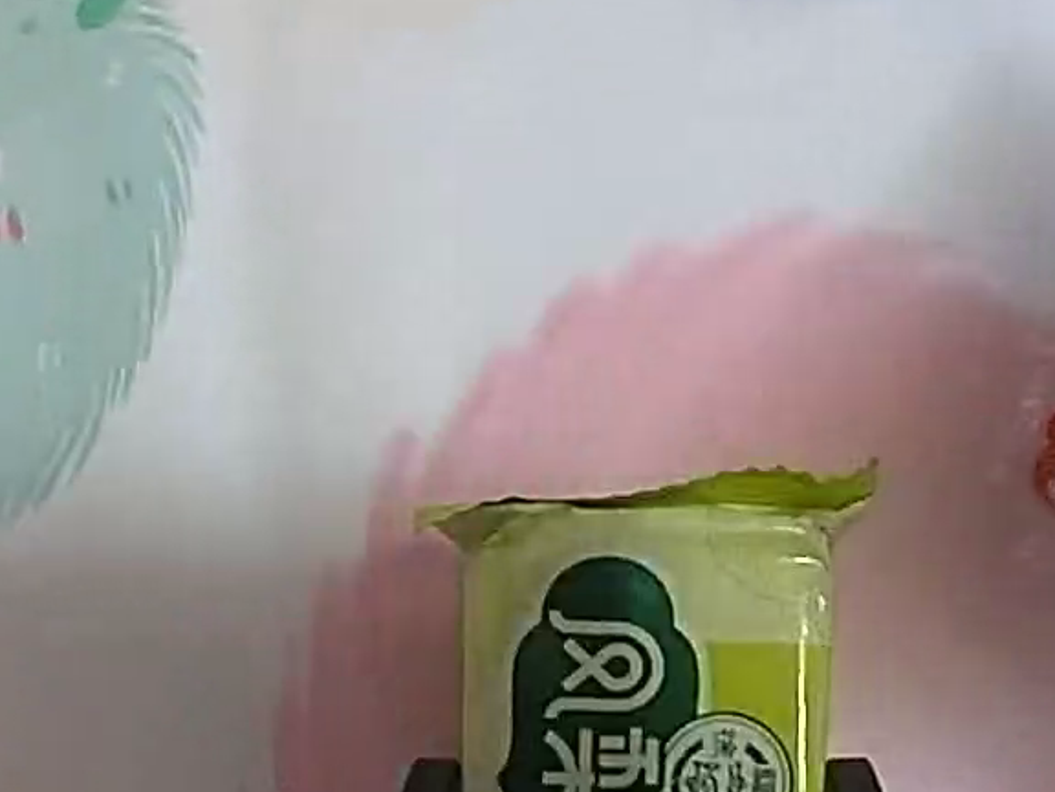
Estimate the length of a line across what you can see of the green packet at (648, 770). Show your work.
Physical size ≈ 3.5 cm
Opposite edges: (464, 765), (821, 775)
Size in pixels = √((821 - 464)² + (775 - 765)²) = 357 px
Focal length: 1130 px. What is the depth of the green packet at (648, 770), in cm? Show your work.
Distance from the camera = focal length · physical size / size in pixels = 1130 · 3.5 / 357 = 11.1 cm
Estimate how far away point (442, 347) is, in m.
0.144
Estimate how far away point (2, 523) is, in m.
0.141
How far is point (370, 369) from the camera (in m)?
0.144
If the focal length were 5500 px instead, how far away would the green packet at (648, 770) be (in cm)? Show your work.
Distance from the camera = focal length · physical size / size in pixels = 5500 · 3.5 / 357 = 53.9 cm
